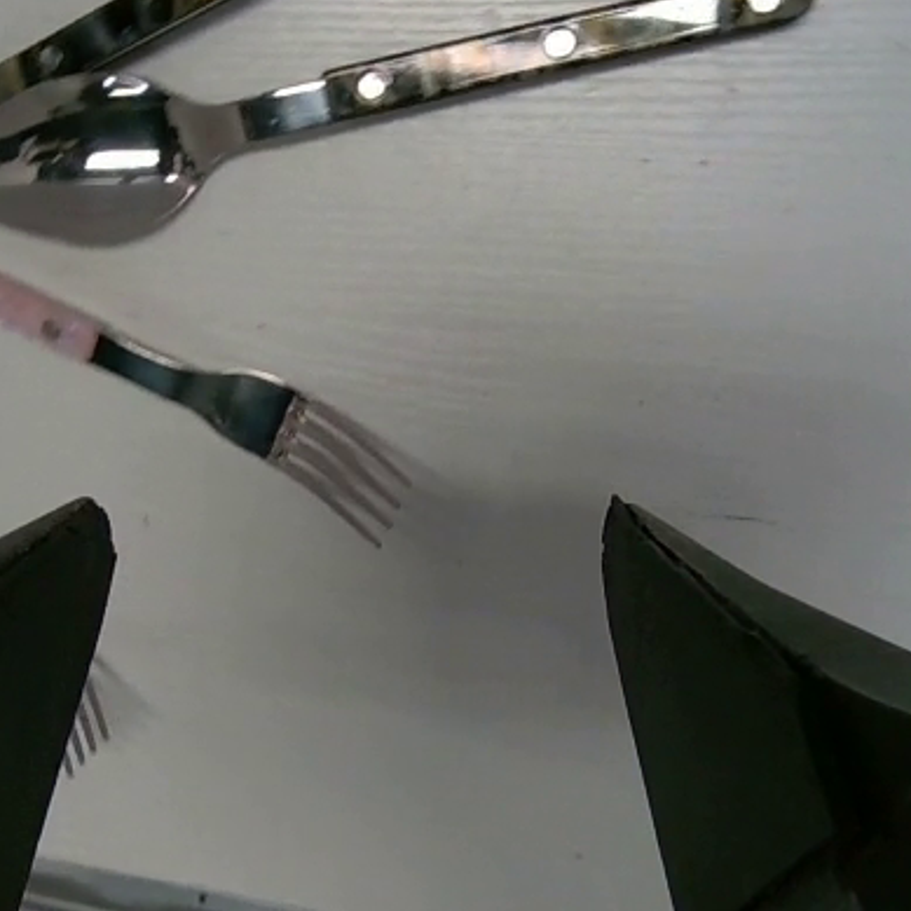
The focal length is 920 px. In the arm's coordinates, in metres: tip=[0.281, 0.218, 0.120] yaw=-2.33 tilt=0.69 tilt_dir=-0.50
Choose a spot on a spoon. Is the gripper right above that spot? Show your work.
Spoon: pixel (90, 158)
Going straight down, the gripper lands at: (453, 398)
Gap right in the picture ≈ -0.090 m
Gap up in the picture ≈ 0.062 m
Picture right, in the arm's axes = (cos(yaw), sin(yaw)) = (cos(-2.33), sin(-2.33)) = (-0.688, -0.725)
Picture up, in the arm's axes = (-sin(yaw), cos(yaw)) = (0.725, -0.688)
Move = gap right × picture right + gap up × picture up = -0.090 × (-0.688, -0.725) + 0.062 × (0.725, -0.688) = (0.107, 0.023) m
Target = tip + move = (0.281, 0.218) + (0.107, 0.023) = (0.388, 0.241) m
Distance to move = √(0.107² + 0.023²) = 0.109 m
Lined up (within 0.02 m)? 0.109 ≥ 0.02, so no
